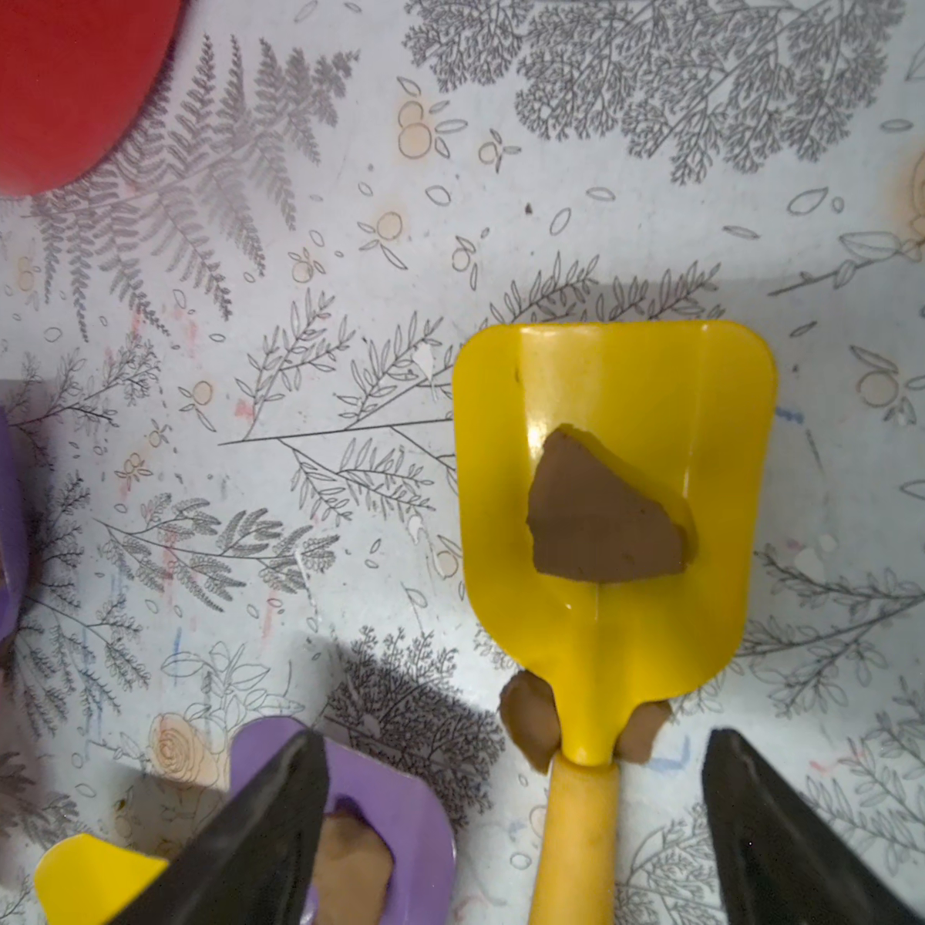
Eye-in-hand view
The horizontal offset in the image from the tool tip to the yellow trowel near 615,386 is 2.2 centimeters to the right.
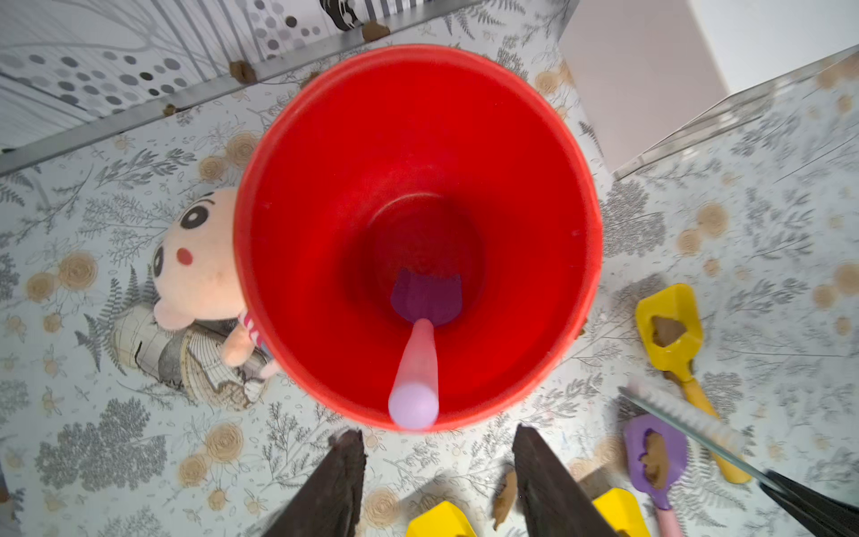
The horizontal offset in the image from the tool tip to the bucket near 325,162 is 7.5 centimeters to the left.
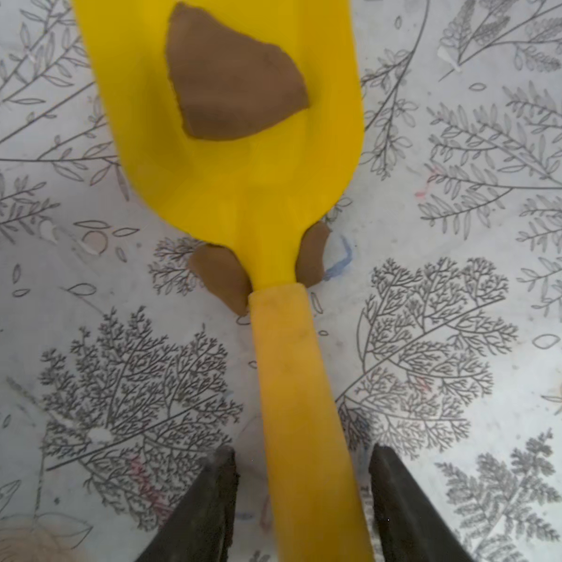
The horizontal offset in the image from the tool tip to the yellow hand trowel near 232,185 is 1.9 centimeters to the left.
